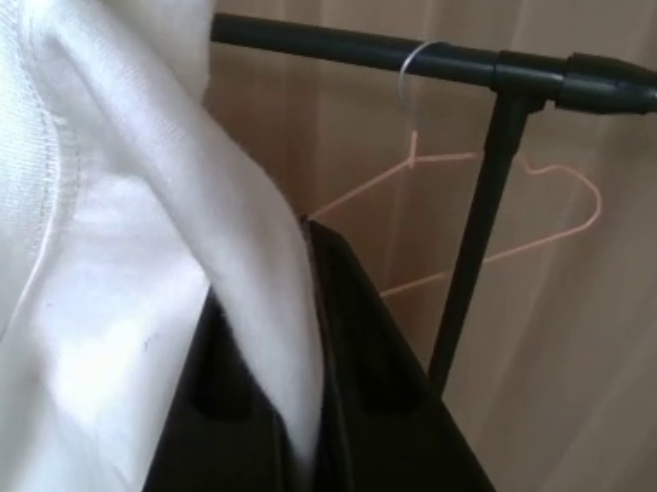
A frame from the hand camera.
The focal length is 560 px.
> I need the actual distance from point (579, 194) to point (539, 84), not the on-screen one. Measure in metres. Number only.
0.331
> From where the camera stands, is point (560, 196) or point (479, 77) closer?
point (479, 77)
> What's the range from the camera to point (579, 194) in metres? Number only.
0.686
